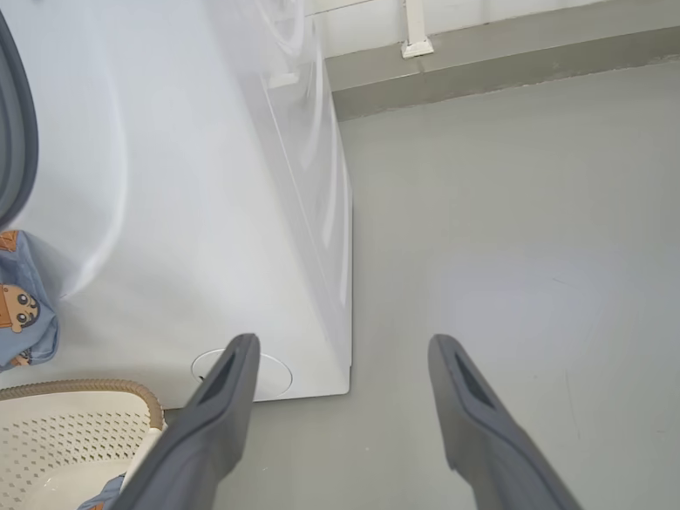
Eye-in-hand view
Give the depth of pixel (391,241) relative to the camera.
Answer: approx. 65.8 cm
Give the depth of pixel (315,88) relative to the camera.
Answer: approx. 49.1 cm
Give the depth of pixel (602,44) relative to the camera.
Answer: approx. 87.9 cm
Give the depth of pixel (463,279) relative to the camera.
Answer: approx. 57.6 cm
Give the depth of pixel (431,132) relative to the camera.
Answer: approx. 86.8 cm
Give the depth of pixel (526,170) relative to the camera.
Answer: approx. 71.7 cm
Guess how far pixel (259,266) is from the lens.
Answer: approx. 32.9 cm
